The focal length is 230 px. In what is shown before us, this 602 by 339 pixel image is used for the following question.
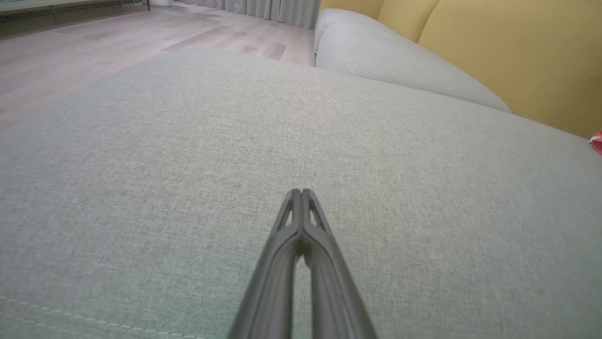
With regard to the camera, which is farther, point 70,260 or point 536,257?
point 536,257

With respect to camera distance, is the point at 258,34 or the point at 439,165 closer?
the point at 439,165

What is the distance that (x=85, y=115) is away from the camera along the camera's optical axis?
0.194 m

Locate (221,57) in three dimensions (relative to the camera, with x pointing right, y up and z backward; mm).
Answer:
(-126, 193, -359)

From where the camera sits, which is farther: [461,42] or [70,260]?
[461,42]

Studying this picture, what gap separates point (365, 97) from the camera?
0.305 m

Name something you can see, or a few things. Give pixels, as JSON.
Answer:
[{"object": "garment", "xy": [597, 141]}]

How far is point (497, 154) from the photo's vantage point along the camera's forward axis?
0.827ft

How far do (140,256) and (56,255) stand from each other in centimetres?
4.2

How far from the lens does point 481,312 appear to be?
0.132m

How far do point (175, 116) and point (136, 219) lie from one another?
4.48 inches

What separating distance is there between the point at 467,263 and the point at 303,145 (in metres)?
0.150

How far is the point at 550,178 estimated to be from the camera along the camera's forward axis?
241mm

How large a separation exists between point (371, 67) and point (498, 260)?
59.4 cm

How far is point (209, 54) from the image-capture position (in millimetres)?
370

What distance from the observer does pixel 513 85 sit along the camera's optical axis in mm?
723

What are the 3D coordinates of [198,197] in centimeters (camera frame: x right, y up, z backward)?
(-6.6, -1.2, -14.8)

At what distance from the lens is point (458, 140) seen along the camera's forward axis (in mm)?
259
